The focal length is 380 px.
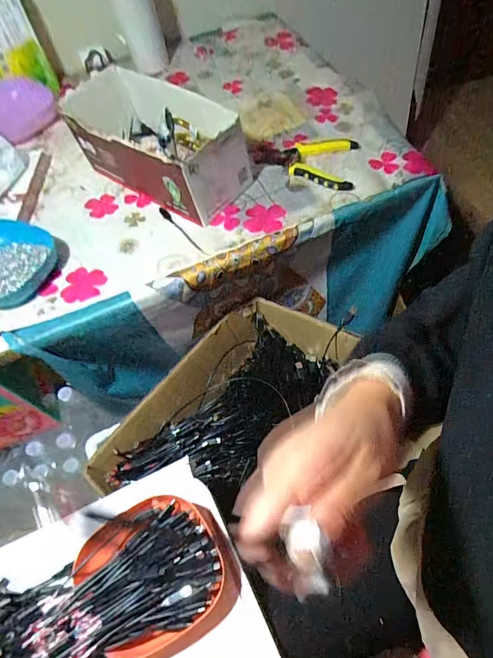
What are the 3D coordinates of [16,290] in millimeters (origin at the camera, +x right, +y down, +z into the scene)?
(-306, -33, 630)

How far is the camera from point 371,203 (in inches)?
25.15

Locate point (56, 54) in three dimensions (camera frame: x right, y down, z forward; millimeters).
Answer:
(-314, -456, 913)

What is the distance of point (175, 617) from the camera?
0.323 metres

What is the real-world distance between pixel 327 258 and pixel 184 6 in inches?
25.24

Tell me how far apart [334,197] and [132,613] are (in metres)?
0.613

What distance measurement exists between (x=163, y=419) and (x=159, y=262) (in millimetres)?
264

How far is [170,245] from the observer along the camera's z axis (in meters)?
0.638

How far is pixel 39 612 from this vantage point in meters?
0.352

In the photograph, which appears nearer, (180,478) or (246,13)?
(180,478)

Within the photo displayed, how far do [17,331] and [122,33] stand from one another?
0.611m

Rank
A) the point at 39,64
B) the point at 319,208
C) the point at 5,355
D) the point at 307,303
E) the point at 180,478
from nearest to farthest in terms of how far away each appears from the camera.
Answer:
the point at 180,478 < the point at 5,355 < the point at 319,208 < the point at 307,303 < the point at 39,64

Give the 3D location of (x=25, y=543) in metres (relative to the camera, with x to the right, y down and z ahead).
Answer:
(-0.251, 0.254, 0.443)

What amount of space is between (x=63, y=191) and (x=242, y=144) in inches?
12.00

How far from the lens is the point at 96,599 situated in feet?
1.116

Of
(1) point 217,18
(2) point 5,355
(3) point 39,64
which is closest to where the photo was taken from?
(2) point 5,355

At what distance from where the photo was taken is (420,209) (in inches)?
26.84

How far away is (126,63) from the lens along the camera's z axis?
95.4 centimetres

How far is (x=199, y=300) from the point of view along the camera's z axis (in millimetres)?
649

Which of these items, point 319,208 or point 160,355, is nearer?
point 319,208

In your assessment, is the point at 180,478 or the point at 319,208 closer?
the point at 180,478

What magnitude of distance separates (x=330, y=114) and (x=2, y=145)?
519mm

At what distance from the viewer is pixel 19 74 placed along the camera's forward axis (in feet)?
2.930
